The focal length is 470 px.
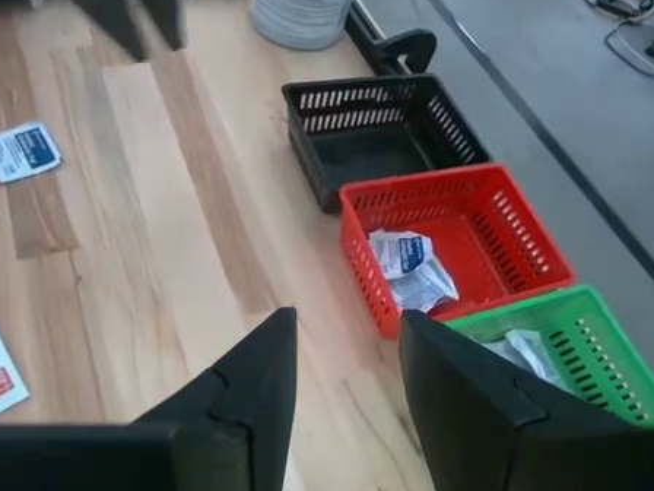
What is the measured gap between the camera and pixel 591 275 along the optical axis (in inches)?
64.62

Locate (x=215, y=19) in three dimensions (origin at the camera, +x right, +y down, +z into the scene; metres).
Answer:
(-0.118, -0.237, 0.490)

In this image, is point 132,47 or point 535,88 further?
point 535,88

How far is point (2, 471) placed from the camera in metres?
0.03

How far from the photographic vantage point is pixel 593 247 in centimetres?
171.0

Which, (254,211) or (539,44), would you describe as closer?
(254,211)

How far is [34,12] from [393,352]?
44.7cm

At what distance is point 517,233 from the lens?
1.264 ft

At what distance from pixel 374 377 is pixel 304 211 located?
14.4 cm

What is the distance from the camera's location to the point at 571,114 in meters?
2.11

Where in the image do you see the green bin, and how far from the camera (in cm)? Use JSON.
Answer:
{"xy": [567, 354], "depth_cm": 36.5}

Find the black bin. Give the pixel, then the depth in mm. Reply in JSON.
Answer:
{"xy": [384, 127], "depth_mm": 463}

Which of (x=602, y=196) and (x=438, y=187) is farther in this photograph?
(x=602, y=196)

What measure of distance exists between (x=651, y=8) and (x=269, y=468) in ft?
11.13

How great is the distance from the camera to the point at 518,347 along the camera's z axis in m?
0.34

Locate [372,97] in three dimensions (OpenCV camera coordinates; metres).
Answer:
(0.041, -0.134, 0.430)

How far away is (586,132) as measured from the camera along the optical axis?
6.777 feet

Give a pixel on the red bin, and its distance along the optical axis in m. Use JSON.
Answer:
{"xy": [457, 244], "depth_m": 0.411}

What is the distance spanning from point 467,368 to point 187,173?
0.34 meters

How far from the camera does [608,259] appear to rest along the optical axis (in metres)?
1.70
